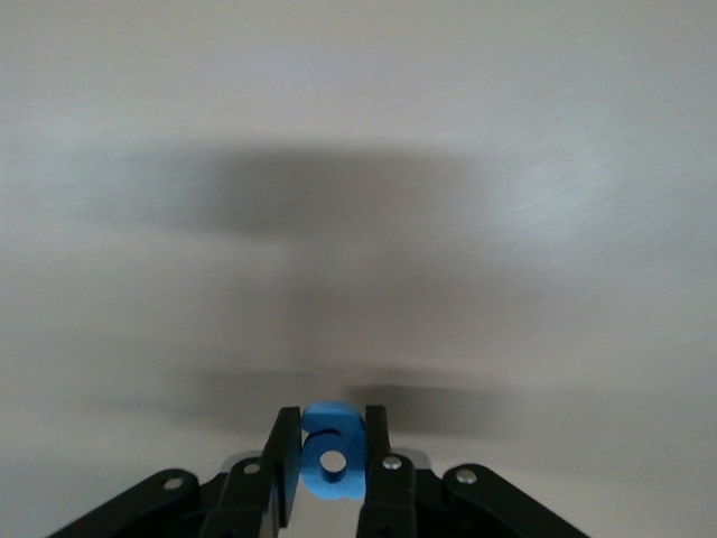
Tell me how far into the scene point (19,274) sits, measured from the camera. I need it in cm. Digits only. 18.5
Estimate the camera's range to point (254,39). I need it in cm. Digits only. 16.0
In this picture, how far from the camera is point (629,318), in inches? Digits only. 6.3
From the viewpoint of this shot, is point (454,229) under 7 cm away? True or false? false
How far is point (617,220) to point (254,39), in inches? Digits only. 5.8
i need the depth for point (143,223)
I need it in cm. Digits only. 17.5
